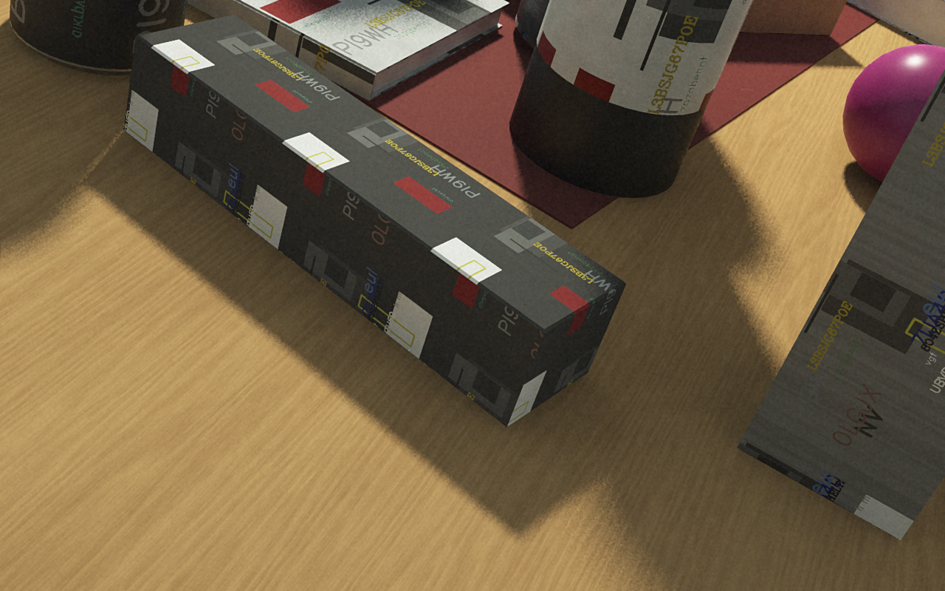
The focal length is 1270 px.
Question: How big is the depth gap between the surface at <618, 39> and the box at <373, 213>? Use mm.
Answer: Roughly 86 millimetres

Question: Estimate the camera's range to the surface at <489, 515>. Use mm.
Answer: Roughly 360 millimetres

Question: Compute the depth of the surface at <859, 306> in camera coordinates. Use mm.
Answer: Roughly 373 millimetres

